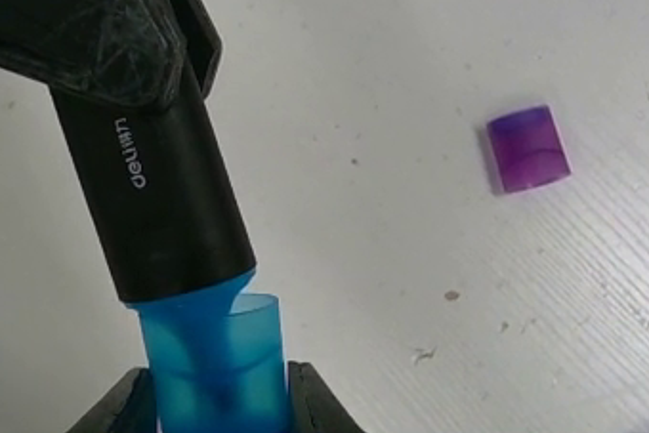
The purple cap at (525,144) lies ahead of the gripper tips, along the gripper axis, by 155 mm.
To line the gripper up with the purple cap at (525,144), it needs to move 116 mm to the right.
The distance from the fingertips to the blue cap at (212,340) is 22 mm.
